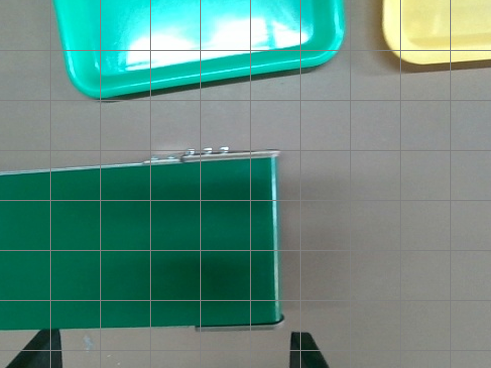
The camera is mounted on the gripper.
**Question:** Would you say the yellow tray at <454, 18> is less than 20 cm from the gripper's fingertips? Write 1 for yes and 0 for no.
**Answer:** 0

